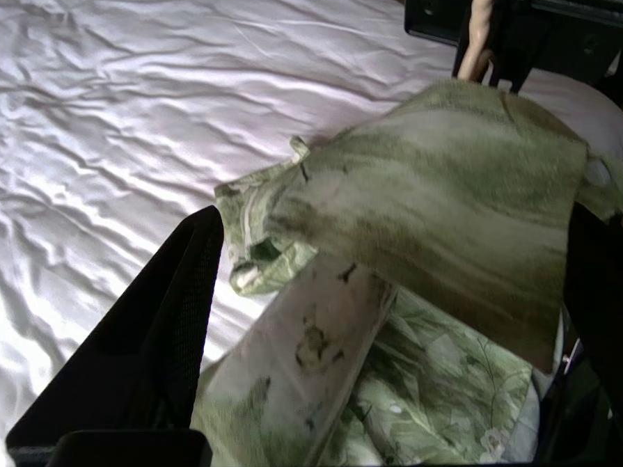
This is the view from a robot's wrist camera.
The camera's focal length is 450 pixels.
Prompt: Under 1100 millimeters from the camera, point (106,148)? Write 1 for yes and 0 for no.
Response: 1

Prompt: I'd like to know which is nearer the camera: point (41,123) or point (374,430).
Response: Point (374,430).

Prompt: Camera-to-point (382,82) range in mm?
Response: 651 millimeters.

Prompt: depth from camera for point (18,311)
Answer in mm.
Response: 527 millimeters.

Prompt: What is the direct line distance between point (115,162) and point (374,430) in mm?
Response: 461 millimeters.

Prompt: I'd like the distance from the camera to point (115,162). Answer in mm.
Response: 611 millimeters.

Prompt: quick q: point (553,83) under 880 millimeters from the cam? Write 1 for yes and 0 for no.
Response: 1

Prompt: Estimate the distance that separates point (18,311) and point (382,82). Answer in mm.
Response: 544 millimeters.

